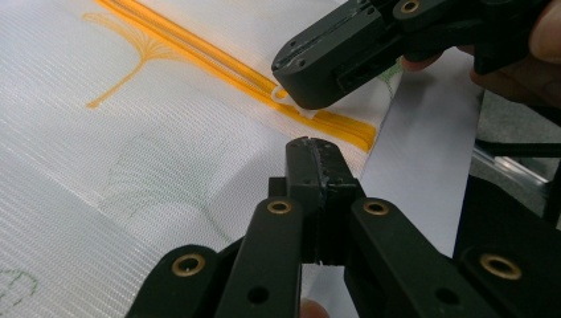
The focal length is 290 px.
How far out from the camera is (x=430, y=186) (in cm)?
12.0

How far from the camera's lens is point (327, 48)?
9.5cm

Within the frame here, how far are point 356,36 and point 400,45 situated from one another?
0.050 feet

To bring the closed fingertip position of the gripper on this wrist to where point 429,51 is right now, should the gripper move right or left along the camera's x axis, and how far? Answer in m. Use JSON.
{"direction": "right", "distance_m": 0.041}

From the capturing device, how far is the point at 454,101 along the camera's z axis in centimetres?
14.8

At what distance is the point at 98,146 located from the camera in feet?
0.309

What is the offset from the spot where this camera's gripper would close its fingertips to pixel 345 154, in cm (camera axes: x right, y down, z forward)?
(1.7, -0.4, 0.6)

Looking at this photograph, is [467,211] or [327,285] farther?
[467,211]

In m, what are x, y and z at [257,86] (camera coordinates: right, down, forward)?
(-0.010, -0.031, 0.123)

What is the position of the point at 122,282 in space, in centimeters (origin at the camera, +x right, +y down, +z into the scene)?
(-4.3, 3.4, 7.8)

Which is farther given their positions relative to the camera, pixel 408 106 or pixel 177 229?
pixel 408 106

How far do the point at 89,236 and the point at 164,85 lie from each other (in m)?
0.061

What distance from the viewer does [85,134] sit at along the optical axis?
0.312ft

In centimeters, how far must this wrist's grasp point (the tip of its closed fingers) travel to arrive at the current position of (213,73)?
5.5

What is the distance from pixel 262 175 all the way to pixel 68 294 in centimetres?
6.5

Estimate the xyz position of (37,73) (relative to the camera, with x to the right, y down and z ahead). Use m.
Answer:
(-0.086, -0.030, 0.100)

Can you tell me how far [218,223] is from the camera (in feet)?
0.306

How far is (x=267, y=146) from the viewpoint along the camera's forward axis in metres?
0.111

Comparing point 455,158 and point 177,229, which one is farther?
point 455,158

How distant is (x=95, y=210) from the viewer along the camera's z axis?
0.086m

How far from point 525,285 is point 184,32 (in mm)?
140

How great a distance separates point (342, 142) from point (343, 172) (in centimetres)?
5.5

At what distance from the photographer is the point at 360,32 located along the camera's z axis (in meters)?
0.091

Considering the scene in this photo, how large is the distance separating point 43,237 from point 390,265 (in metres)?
0.090

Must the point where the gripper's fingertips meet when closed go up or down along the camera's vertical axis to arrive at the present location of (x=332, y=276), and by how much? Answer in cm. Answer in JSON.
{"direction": "down", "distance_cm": 3.5}
